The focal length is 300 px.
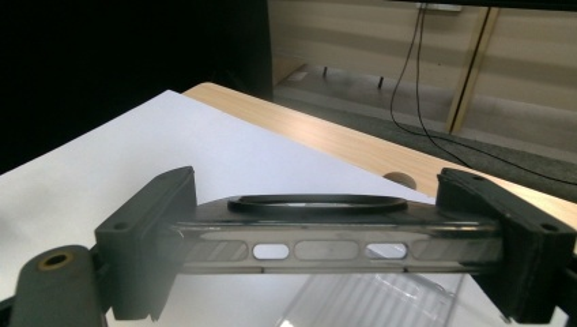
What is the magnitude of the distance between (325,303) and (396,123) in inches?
60.38

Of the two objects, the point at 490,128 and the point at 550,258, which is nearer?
the point at 550,258

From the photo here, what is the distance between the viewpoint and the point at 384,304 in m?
0.286

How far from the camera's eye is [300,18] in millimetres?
1598

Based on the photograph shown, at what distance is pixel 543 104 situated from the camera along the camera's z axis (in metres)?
1.186

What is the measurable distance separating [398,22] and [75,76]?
1283mm

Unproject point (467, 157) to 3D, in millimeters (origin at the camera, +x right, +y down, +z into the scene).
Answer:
(863, -25, 1413)

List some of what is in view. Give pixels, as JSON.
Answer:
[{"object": "lid", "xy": [327, 236]}]

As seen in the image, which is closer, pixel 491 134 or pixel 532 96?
pixel 532 96

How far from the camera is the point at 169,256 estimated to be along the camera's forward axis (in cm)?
6.8

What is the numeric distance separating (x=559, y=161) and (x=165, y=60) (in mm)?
1822

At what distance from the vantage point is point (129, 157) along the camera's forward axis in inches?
19.95

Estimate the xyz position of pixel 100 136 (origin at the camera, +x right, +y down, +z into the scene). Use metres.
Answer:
(-0.362, -0.049, 0.566)

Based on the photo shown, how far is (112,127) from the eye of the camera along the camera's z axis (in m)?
0.590

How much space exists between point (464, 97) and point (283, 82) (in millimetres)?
1232

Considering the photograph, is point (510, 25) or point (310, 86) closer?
point (510, 25)

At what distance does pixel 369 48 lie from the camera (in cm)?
146.5

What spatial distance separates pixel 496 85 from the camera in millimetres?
1249
